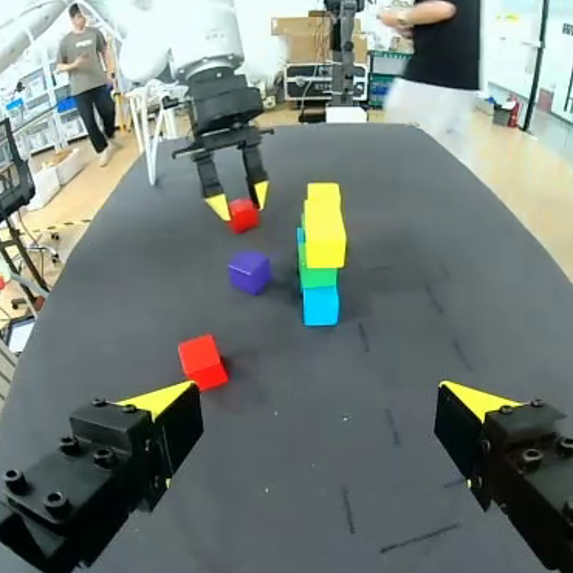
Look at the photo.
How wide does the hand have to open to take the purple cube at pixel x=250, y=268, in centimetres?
approx. 4.2 centimetres

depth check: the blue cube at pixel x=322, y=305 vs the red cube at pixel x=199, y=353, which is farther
the blue cube

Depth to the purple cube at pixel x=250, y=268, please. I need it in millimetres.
approx. 311 millimetres

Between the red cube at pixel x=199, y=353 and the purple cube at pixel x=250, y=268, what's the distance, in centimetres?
approx. 10.4 centimetres

